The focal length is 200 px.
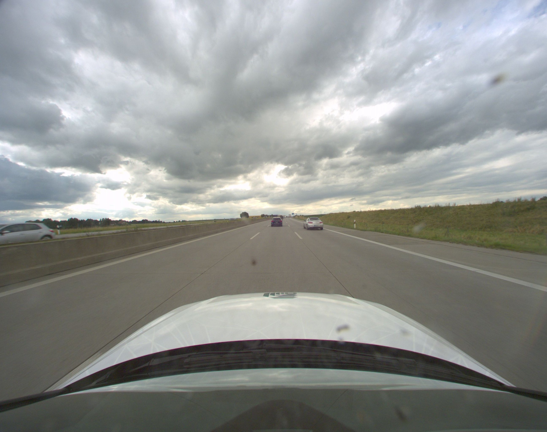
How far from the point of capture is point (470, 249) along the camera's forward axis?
8705mm

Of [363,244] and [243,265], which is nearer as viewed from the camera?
[243,265]

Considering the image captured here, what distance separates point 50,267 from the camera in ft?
18.9

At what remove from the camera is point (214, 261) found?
23.3 ft

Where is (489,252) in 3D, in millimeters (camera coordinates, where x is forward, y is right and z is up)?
(7966, 8244, -1454)

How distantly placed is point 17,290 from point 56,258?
1773mm

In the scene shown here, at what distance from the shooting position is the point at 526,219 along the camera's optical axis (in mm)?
24733

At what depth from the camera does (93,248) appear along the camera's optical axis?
23.6 ft

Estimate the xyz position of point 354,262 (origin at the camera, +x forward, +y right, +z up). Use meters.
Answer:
(6.59, 2.49, -1.53)

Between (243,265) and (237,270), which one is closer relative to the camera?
(237,270)

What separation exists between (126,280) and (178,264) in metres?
1.71

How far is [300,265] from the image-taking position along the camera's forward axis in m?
6.30

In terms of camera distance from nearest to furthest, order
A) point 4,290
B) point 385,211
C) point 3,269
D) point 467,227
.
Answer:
point 4,290 → point 3,269 → point 467,227 → point 385,211

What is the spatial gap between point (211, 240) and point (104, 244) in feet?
20.9

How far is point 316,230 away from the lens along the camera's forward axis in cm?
2196

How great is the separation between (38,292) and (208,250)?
215 inches

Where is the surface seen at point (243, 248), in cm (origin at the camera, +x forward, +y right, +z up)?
(1019, -169, -164)

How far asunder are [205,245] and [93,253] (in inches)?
197

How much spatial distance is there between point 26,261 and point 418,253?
40.3 feet

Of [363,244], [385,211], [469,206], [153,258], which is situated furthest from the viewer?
[385,211]

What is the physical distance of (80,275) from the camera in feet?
18.3

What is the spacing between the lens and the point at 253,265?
21.0ft

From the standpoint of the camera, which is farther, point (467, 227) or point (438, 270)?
point (467, 227)
